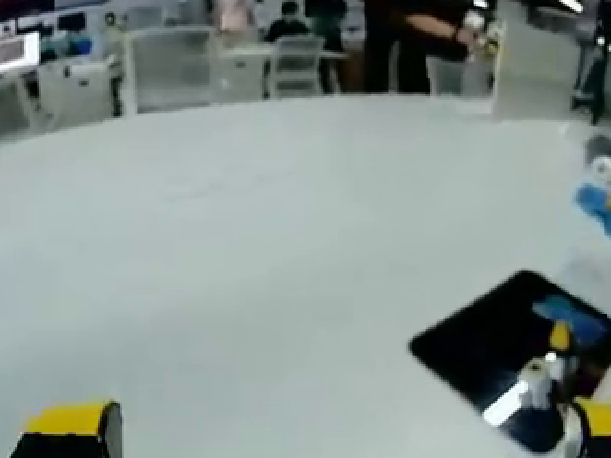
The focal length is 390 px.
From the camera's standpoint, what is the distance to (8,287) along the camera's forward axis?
0.362 meters

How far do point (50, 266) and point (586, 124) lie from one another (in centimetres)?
202.8

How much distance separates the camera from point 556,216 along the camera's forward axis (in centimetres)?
57.6

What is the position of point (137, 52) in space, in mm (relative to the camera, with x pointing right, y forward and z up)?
(-796, 1582, 818)

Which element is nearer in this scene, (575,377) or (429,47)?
(575,377)

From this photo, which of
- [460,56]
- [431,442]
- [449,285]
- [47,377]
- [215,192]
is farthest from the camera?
[460,56]

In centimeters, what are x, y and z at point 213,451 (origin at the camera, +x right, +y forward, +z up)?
(-6.6, 23.4, -15.2)

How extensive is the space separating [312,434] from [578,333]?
29.2 centimetres

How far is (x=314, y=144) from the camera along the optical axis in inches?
31.96

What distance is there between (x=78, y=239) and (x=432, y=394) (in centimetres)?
45.5

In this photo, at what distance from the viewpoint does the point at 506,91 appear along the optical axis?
3.770ft

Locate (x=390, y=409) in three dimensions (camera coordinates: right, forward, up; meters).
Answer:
(0.063, 0.271, -0.137)

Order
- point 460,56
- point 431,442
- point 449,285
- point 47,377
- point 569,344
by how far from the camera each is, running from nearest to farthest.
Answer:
1. point 431,442
2. point 47,377
3. point 569,344
4. point 449,285
5. point 460,56

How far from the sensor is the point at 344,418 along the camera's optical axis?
0.264 metres

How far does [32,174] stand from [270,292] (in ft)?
2.026

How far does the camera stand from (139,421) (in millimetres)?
248

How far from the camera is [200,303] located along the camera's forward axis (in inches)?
14.54

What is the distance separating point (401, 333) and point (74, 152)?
79.0cm

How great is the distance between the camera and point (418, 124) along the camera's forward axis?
104.1 centimetres

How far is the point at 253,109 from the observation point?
108.7 centimetres

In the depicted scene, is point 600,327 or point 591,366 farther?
point 600,327

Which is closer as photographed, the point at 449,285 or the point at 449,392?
the point at 449,392

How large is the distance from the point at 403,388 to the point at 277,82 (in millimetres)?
2892
